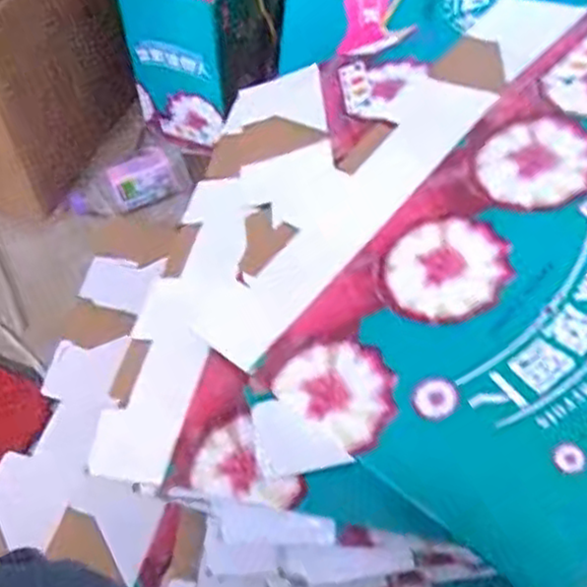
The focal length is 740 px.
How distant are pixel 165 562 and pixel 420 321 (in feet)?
1.166

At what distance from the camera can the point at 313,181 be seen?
68.9 centimetres

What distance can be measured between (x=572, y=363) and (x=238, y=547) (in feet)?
0.910

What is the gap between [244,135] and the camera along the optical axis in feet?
2.609

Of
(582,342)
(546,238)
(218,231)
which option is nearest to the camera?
(582,342)

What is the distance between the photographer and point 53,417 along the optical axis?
32.00 inches

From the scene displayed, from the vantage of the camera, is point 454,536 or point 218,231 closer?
point 454,536

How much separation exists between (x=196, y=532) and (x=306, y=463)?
21.6cm

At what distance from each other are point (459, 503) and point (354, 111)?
40.5 centimetres

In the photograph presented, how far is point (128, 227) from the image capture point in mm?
988

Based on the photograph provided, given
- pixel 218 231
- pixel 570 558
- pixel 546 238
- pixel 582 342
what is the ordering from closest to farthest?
1. pixel 570 558
2. pixel 582 342
3. pixel 546 238
4. pixel 218 231

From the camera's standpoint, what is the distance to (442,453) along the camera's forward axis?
49.9 centimetres

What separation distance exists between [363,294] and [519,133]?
0.631 ft

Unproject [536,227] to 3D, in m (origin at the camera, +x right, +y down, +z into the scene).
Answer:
(0.180, -0.050, 0.567)

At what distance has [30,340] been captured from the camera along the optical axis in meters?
0.892

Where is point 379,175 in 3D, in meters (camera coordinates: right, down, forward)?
(0.077, -0.106, 0.667)

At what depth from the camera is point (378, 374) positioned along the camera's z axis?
53.9 cm

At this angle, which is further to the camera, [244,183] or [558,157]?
[244,183]

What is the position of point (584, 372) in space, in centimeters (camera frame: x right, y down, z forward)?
(18.5, 5.0, 49.6)

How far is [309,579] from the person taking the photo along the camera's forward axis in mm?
563

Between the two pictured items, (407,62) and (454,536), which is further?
(407,62)

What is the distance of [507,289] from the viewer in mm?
545

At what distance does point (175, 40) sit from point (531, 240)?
0.587 metres
